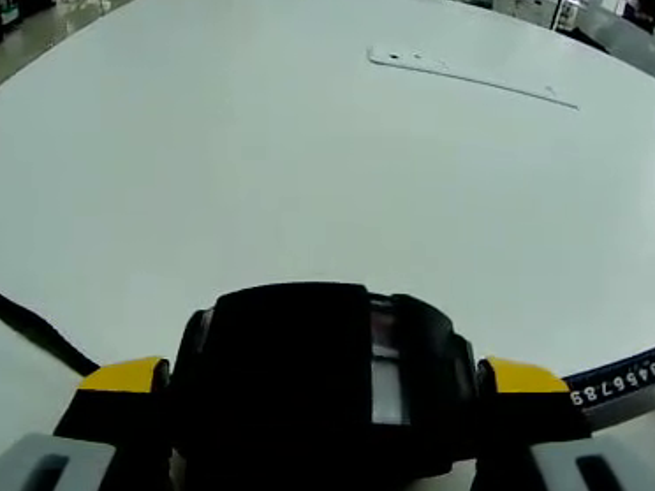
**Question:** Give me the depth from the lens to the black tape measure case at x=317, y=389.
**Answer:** 0.078 m

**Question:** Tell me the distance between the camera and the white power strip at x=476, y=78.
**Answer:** 0.399 m

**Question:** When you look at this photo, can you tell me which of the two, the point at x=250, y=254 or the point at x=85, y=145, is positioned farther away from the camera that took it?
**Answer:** the point at x=85, y=145

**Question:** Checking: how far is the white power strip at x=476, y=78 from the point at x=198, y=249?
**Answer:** 0.388 m

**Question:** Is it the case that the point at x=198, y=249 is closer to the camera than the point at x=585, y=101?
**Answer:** yes

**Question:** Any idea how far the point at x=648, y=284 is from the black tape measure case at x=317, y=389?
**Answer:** 0.270 m

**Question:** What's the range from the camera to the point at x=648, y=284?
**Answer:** 0.200 m

